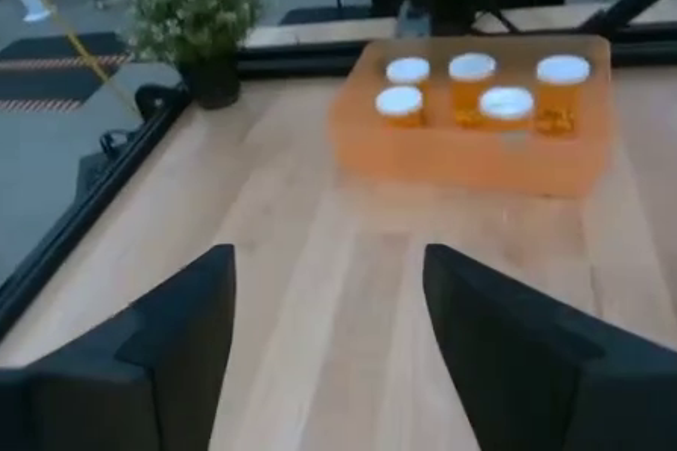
Q1. Hooking the orange bin seen at (464, 147) and towing it leftward across the picture would take it which way, away from the centre or toward the centre?
A1. toward the centre

Q2. Where would you grab the orange bin seen at (464, 147), its left or right side, to pull it out toward the nearest side edge of the image?
A2. right

